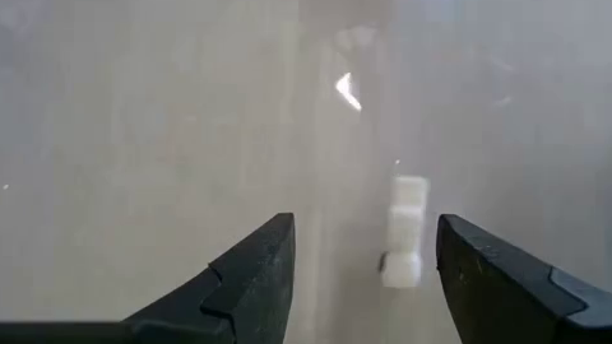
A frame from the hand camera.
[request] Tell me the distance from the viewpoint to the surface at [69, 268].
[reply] 17.3 cm or so.
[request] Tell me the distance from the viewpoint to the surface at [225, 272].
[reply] 7.4 cm or so.
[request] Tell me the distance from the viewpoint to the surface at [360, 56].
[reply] 17.7 cm or so.
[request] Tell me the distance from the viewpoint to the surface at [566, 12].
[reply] 15.9 cm or so.
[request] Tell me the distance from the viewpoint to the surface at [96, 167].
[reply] 19.0 cm or so.
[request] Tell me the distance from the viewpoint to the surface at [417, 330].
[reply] 13.0 cm or so.
